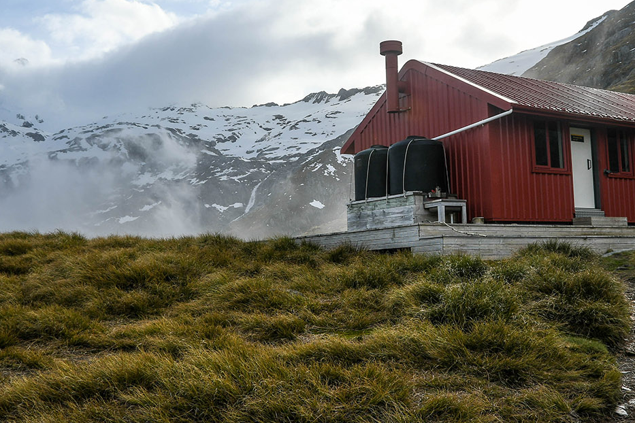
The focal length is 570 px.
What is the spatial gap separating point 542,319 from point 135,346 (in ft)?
14.3

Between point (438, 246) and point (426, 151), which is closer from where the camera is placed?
point (438, 246)

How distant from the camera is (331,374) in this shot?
4698mm

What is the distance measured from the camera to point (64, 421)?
13.4ft

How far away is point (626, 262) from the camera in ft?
34.4

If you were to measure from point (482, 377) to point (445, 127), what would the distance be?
1074 centimetres

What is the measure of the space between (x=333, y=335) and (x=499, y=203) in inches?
322

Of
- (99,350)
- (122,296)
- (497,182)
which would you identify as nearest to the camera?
(99,350)

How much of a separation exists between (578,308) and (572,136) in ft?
29.6

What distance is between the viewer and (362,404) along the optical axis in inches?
166

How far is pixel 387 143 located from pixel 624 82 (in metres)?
63.5

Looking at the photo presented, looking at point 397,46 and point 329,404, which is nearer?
point 329,404

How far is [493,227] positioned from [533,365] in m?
7.82

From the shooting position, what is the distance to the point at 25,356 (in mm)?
5752

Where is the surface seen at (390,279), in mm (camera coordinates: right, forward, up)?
(1071, 8318, -982)

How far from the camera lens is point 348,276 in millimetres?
8500

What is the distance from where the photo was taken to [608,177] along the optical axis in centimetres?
1459

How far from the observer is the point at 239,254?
10476 mm

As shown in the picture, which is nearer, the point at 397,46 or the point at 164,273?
the point at 164,273

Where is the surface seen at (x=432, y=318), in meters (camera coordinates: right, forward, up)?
(1.23, 6.09, -1.13)

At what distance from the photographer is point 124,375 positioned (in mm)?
4794

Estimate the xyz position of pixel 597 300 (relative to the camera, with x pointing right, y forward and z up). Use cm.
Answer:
(335, 676, -106)

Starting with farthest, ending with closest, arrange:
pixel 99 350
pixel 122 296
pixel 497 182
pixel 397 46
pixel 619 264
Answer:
pixel 397 46 > pixel 497 182 > pixel 619 264 > pixel 122 296 > pixel 99 350
